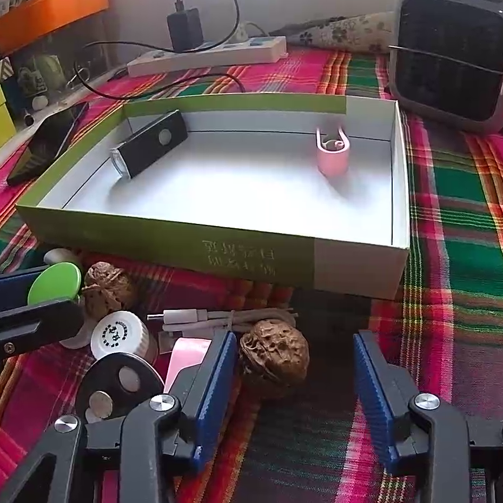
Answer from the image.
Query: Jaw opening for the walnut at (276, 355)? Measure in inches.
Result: 0.9 in.
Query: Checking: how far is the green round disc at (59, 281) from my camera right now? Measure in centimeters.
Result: 13.0 cm.
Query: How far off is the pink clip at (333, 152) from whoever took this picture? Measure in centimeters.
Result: 20.0 cm.
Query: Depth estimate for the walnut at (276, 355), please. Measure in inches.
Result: 4.4 in.
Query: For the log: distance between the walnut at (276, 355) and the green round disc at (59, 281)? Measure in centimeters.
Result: 10.8 cm.
